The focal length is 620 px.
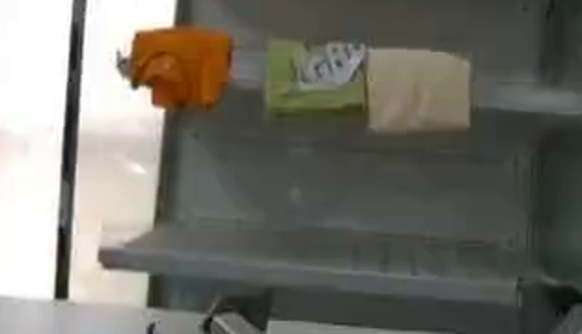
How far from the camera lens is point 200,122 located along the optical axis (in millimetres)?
1574

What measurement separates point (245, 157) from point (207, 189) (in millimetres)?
122

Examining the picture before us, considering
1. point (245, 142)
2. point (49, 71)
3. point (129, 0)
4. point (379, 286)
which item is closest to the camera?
point (379, 286)

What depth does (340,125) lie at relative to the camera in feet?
4.97

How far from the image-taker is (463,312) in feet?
4.74

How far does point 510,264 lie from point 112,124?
1.00 metres

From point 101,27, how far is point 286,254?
56.6cm

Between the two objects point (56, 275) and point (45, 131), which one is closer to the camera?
point (56, 275)

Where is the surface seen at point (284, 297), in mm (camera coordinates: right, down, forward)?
(-12, 318, 1526)

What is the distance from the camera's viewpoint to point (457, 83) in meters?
1.11

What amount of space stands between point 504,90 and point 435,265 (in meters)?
0.37

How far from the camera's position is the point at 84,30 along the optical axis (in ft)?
3.71

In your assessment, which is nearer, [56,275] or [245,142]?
[56,275]

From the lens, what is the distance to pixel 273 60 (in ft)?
3.84

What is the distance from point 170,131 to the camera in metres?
1.58

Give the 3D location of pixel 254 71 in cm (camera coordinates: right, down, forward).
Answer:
(-6.5, -17.9, 119.2)

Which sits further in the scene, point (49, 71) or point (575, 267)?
point (49, 71)

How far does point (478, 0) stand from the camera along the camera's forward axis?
1487mm

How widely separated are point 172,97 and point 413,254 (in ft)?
1.90

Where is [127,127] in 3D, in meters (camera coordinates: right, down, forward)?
(-0.393, -0.096, 1.593)

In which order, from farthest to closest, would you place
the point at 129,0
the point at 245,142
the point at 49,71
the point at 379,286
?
the point at 49,71
the point at 245,142
the point at 129,0
the point at 379,286

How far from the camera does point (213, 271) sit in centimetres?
117.2

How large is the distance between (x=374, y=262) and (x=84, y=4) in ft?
2.31
